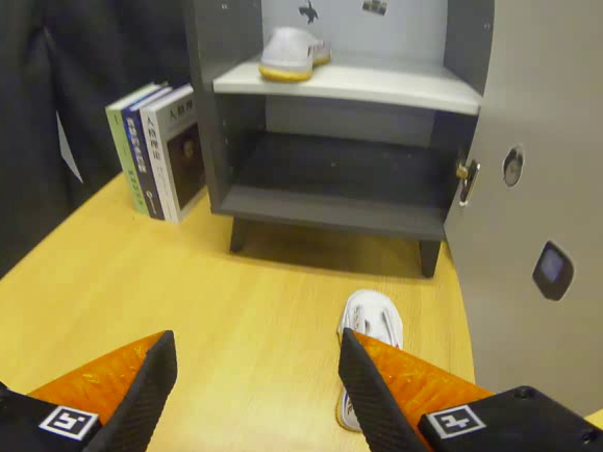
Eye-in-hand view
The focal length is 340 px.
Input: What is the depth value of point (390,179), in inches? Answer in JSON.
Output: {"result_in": 21.0}
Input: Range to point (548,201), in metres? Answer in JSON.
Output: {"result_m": 0.221}
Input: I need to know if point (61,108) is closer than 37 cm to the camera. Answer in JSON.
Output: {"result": false}
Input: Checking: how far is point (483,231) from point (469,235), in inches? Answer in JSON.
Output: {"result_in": 1.3}
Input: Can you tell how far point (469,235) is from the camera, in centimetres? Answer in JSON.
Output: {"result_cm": 36.8}
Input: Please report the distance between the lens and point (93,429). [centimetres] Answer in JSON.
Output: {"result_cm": 6.2}
